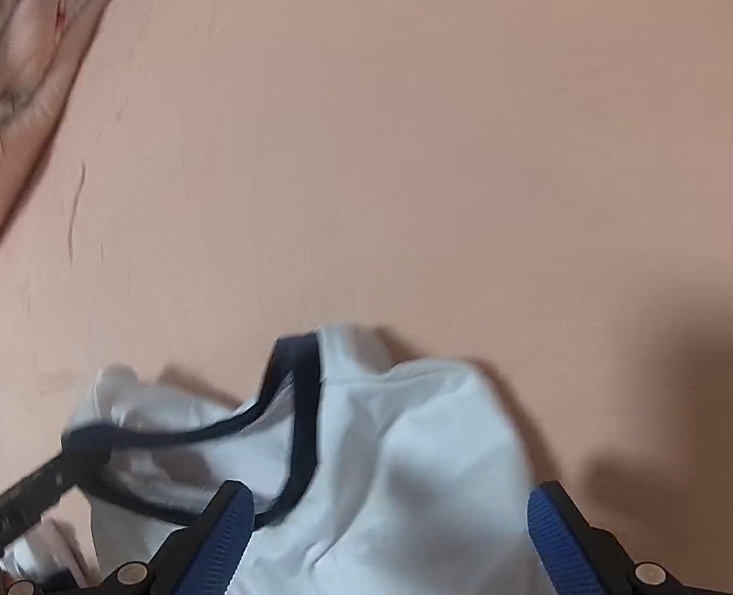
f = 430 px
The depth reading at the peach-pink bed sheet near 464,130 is 17.8 cm.
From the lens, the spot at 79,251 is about 38.7 cm away.
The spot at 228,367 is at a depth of 22.3 cm.
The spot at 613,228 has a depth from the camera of 13.8 cm.
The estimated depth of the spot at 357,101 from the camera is 21.5 cm.
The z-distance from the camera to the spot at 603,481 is 12.2 cm.
